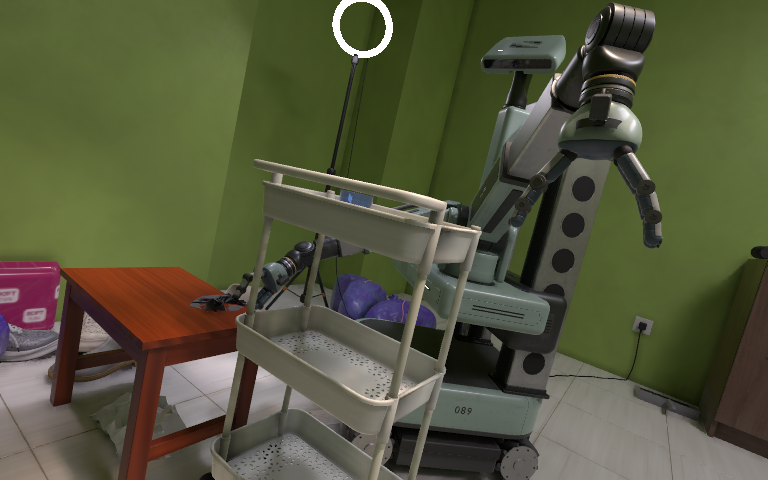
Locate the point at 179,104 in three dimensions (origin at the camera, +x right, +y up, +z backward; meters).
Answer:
(-0.806, 0.534, -1.551)

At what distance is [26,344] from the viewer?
114.0 centimetres

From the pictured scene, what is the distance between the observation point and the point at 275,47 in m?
2.041

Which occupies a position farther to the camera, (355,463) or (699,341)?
(699,341)

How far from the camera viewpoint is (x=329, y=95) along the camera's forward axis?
2421 millimetres

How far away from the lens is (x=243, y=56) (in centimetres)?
171.4

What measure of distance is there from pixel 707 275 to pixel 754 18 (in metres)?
1.314

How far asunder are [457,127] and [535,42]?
1783mm

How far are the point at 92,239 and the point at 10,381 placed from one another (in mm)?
544

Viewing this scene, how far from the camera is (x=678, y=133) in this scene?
213.6 centimetres

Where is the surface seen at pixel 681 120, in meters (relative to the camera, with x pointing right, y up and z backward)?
(1.611, 0.647, -2.131)

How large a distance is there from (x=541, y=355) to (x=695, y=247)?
1.612 meters

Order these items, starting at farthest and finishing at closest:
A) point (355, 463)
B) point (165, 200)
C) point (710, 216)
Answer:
point (710, 216), point (165, 200), point (355, 463)

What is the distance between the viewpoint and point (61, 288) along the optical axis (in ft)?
4.550

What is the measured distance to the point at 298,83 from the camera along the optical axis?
221.3 centimetres

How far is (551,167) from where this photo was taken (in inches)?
19.50

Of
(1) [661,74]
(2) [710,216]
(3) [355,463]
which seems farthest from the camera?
(1) [661,74]

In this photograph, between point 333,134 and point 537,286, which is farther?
point 333,134

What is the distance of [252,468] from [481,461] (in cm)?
59.2

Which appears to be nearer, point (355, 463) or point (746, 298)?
point (355, 463)

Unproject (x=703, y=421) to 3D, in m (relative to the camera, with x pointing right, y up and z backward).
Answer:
(1.503, -0.854, -1.851)

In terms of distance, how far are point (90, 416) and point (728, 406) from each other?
230.7 centimetres

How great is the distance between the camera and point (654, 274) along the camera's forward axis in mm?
2172
